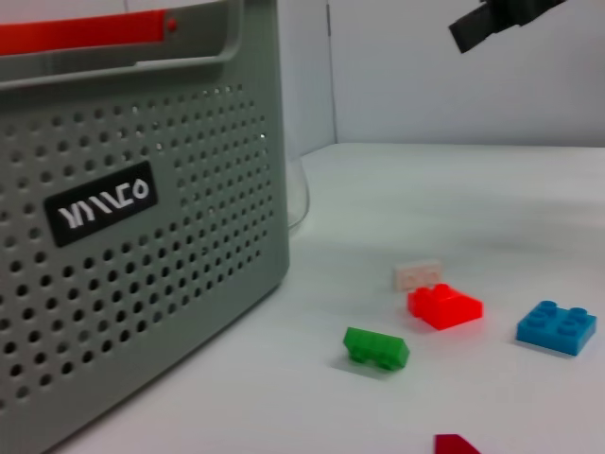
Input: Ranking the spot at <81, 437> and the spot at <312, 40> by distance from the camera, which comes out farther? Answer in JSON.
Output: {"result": "spot at <312, 40>"}
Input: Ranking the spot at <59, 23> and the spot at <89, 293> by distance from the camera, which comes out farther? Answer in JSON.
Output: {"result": "spot at <59, 23>"}
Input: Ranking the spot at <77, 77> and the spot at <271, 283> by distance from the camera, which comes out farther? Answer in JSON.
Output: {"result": "spot at <271, 283>"}
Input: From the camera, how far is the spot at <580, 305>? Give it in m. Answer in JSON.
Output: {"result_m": 0.347}
